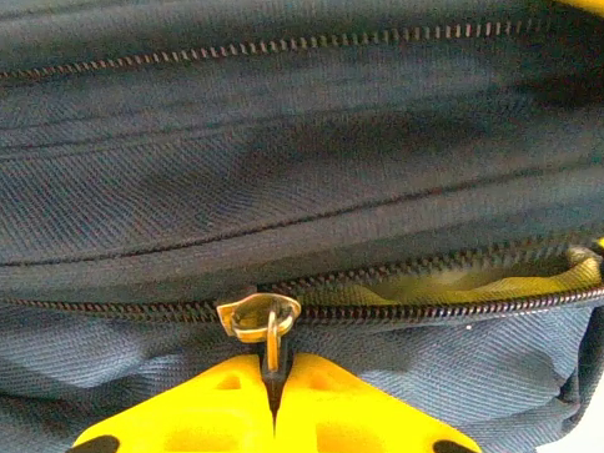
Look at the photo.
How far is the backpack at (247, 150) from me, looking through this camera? Around 8.8 cm
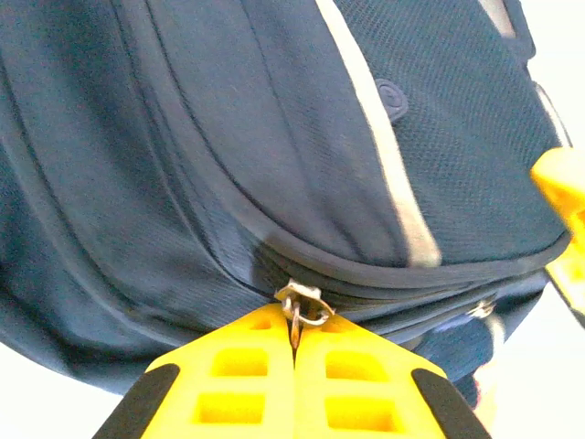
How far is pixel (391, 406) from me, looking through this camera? Around 5.7 cm
